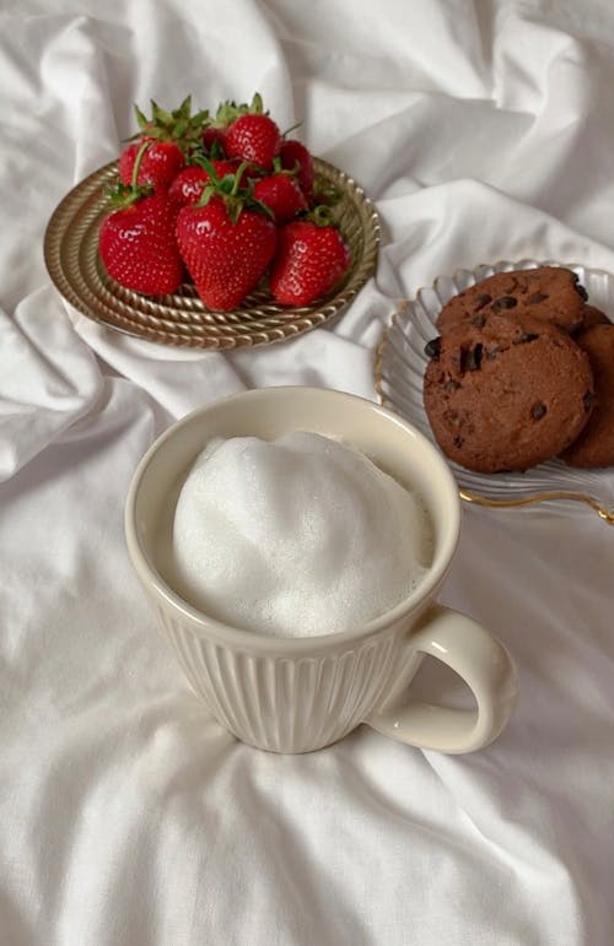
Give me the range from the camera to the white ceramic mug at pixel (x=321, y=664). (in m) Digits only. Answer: 0.442
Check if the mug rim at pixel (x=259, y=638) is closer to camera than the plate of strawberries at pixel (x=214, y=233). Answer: Yep.
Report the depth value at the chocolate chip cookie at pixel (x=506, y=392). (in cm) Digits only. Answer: 56.9
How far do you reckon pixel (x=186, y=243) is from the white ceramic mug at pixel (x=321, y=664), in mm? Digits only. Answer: 230
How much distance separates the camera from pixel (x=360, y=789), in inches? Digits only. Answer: 19.6
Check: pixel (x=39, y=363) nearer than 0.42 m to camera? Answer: Nope.
